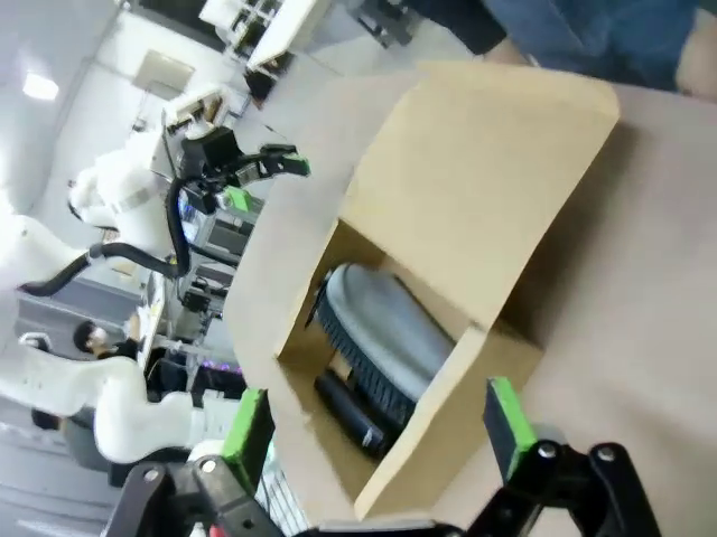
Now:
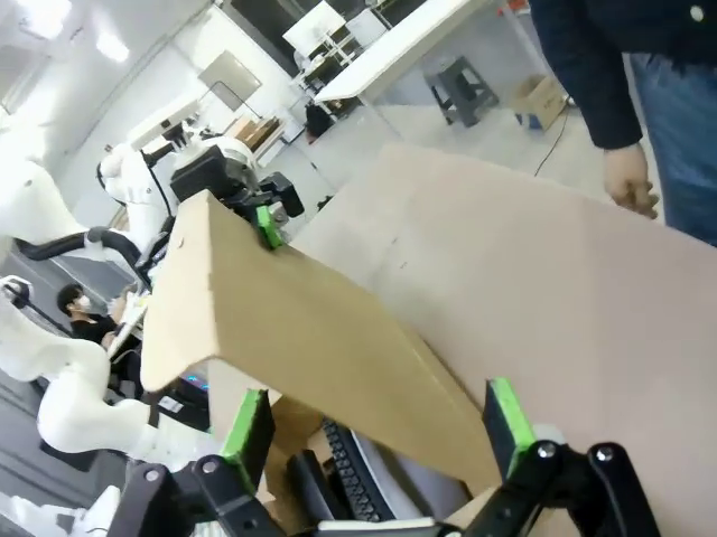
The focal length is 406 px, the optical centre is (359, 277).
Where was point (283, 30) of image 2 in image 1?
[198, 11]
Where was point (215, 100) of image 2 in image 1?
[156, 99]
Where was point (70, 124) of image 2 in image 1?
[26, 175]
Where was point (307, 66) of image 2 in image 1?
[232, 37]
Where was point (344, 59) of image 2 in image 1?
[265, 19]
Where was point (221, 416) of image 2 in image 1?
[253, 376]
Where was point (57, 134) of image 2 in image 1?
[20, 190]
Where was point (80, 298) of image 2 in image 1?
[94, 331]
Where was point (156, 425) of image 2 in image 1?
[202, 408]
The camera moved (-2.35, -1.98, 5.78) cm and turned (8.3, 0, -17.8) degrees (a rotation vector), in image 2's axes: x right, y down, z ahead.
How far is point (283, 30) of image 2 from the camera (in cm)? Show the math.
Same point in image 1: (198, 11)
Lens distortion: too large to triangulate
Estimated depth ≈ 479.3 cm
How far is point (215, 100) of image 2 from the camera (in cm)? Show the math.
Same point in image 1: (156, 99)
Lens distortion: too large to triangulate
Estimated depth ≈ 488.3 cm
